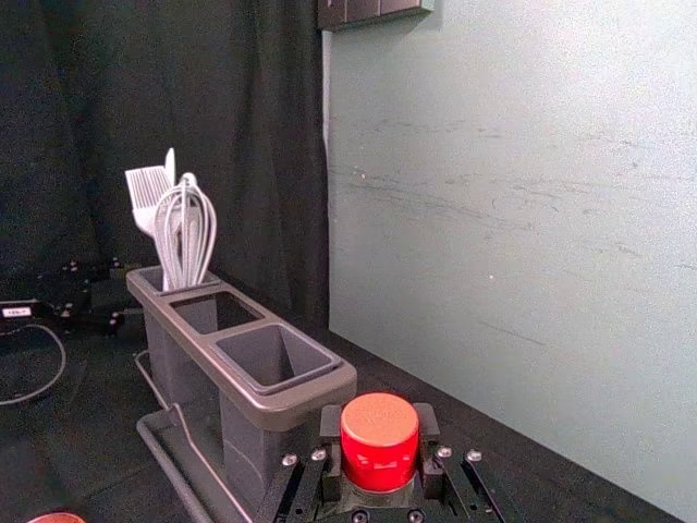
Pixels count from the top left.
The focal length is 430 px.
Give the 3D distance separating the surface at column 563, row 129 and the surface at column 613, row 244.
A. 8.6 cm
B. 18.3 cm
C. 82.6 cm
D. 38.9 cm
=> B
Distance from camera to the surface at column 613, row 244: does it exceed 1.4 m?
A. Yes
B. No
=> B
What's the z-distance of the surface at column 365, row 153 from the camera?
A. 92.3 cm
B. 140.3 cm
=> A
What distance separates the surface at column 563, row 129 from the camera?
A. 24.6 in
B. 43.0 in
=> A
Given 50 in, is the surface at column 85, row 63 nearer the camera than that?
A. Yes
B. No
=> A
